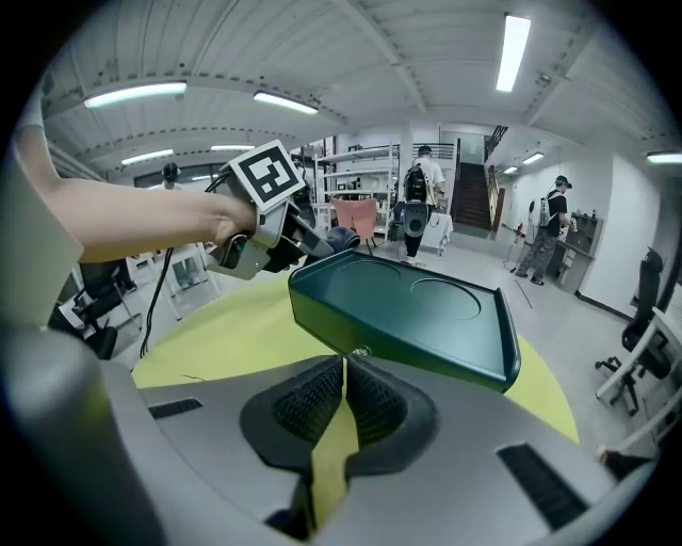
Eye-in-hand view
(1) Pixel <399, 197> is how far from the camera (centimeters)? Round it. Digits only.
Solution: 329
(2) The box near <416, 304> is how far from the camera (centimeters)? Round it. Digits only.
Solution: 16
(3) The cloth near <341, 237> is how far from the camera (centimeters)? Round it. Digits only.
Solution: 28
